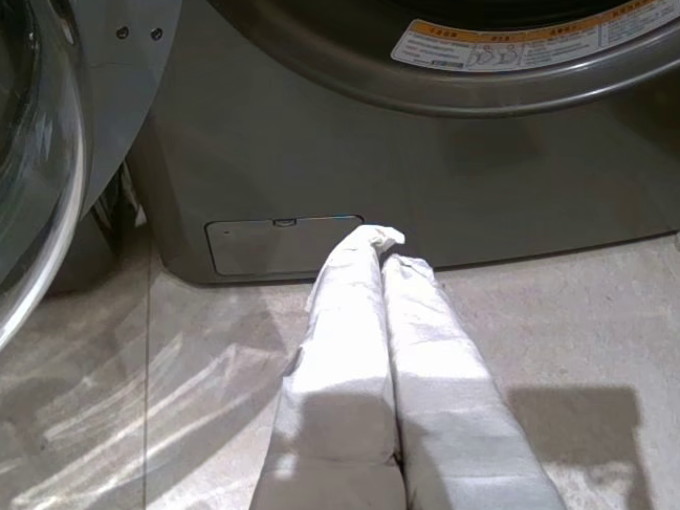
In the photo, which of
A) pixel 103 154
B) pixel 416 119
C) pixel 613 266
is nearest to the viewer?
pixel 103 154

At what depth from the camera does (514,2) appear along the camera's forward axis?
52.7cm

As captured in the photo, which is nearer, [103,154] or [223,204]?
[103,154]

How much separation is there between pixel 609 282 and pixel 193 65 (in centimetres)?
54.9

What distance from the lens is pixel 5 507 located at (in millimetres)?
654

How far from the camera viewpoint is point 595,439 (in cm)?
71.3

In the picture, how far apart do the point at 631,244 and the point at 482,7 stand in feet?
1.39

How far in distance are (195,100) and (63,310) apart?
363mm

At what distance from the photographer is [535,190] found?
0.67 m

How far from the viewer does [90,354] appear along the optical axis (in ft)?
2.42

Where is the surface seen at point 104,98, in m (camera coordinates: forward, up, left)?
(0.390, 0.089, 0.134)

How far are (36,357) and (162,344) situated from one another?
14.1 cm

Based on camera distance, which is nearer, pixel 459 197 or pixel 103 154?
pixel 103 154

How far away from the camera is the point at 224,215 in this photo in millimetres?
653

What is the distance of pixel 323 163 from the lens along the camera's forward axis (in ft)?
1.97

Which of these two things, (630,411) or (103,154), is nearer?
(103,154)

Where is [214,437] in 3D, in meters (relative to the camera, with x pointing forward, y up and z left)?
(0.698, -0.191, 0.132)

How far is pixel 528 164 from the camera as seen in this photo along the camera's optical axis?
25.06 inches

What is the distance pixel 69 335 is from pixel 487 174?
481 mm

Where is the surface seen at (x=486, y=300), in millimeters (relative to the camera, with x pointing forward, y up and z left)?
(788, -53, -168)

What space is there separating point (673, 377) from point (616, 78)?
363 millimetres

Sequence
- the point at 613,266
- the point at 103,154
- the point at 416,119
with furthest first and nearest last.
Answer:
the point at 613,266
the point at 416,119
the point at 103,154

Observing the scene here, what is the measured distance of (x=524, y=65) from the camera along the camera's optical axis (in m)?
0.56
